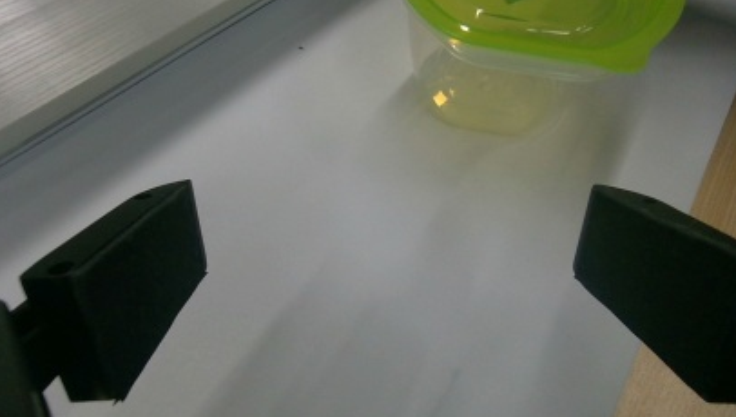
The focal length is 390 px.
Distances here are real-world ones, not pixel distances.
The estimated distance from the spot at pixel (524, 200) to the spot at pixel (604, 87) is 9.4 cm.
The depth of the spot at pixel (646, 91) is 20.7 cm.
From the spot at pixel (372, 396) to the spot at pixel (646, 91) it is 20.6 cm.
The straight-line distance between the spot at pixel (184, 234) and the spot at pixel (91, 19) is 17.9 cm.
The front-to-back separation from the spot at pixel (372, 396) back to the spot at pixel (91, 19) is 7.3 cm.
